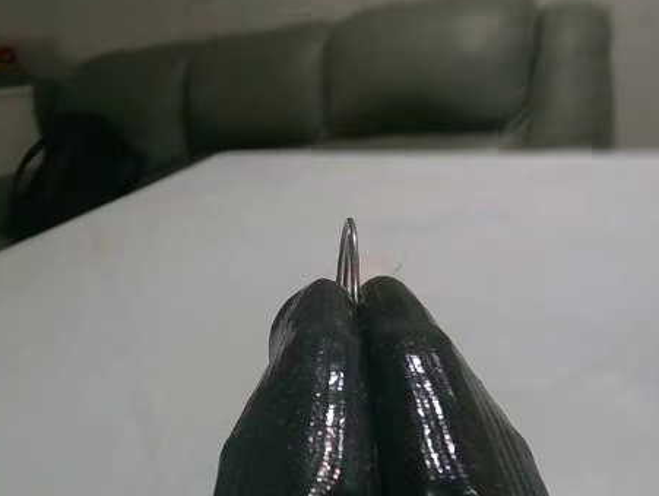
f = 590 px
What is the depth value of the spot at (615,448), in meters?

0.229

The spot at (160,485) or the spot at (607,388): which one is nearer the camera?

spot at (160,485)

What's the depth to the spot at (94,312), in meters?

0.392

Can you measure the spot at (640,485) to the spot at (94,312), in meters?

0.328

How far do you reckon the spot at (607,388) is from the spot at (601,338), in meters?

0.045

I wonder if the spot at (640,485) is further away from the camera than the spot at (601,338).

No

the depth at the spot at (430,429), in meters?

0.062

